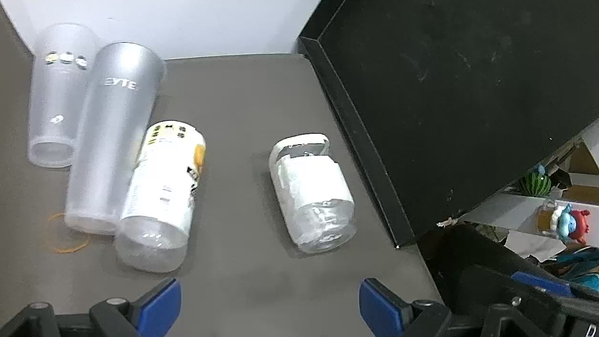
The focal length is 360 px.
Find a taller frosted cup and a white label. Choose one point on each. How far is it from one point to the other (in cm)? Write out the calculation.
Taller frosted cup: at (111, 139), depth ≈ 28.3 cm
White label: at (313, 192), depth ≈ 30.4 cm
Gap across the image ≈ 17.9 cm
Depth gap = 30.4 − 28.3 = 2.1 cm
Distance = √(gap across the image² + depth gap²) = √(17.9² + 2.1²) = 18.0 cm
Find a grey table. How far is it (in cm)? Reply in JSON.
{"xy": [255, 310], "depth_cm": 30.2}
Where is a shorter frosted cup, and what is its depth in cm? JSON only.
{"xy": [58, 103], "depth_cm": 28.4}
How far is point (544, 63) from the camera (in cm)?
21.6
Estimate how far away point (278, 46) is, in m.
0.484
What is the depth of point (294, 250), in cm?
33.7
